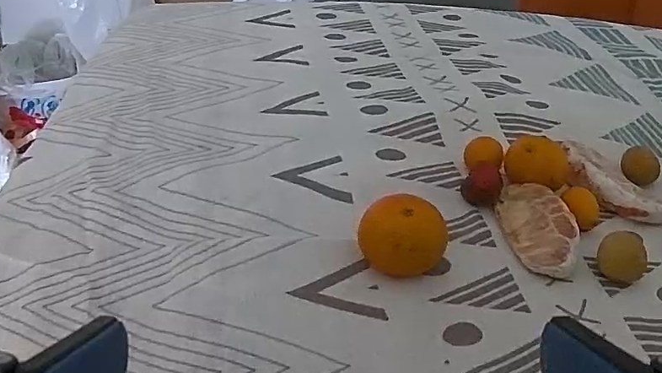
Prompt: Between saying the yellow-green fruit @ (621, 255) is on the photo's right and saying it is on the photo's left, which is accurate, the second or the first?
A. the first
B. the second
Response: A

Prompt: Which is horizontally closer to the left edge of the image, the yellow-green fruit @ (621, 255) or the large orange @ (401, 232)?
A. the yellow-green fruit
B. the large orange
Response: B

